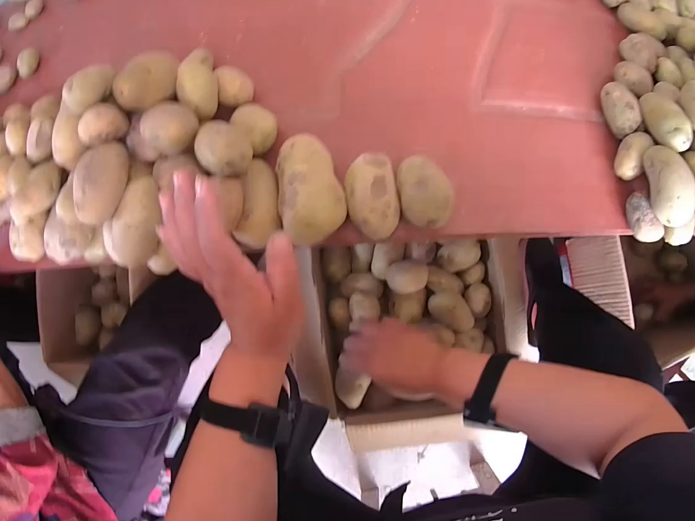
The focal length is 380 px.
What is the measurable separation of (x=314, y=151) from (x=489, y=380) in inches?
11.12

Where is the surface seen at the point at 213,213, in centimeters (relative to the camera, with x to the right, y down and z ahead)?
(-8.8, -3.1, 24.1)

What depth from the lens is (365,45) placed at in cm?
41.4

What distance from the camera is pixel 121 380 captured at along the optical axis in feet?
1.568

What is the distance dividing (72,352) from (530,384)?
835 mm

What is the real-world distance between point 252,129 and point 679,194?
18.49 inches

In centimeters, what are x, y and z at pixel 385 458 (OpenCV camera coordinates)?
(8.5, 43.8, 76.3)

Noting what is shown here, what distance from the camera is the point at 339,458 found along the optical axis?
77.4 centimetres

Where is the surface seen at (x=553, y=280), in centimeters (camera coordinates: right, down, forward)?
(43.9, 4.1, 73.0)

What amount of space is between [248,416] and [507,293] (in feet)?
1.396

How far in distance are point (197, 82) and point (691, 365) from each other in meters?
1.264

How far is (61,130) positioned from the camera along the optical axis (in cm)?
30.4

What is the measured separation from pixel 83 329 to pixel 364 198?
0.711m

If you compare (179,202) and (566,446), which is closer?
(179,202)

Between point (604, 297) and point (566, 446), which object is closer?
point (566, 446)

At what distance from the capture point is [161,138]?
31.2 cm

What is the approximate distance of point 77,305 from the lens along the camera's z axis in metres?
0.691

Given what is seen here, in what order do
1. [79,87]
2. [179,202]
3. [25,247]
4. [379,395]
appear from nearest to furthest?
[179,202] < [79,87] < [25,247] < [379,395]

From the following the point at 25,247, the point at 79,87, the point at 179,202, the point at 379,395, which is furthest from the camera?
the point at 379,395

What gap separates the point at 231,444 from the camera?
10.98 inches

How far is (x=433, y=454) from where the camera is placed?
0.756 metres

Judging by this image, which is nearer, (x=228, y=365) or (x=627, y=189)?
(x=228, y=365)

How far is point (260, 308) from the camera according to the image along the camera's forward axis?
0.278 metres
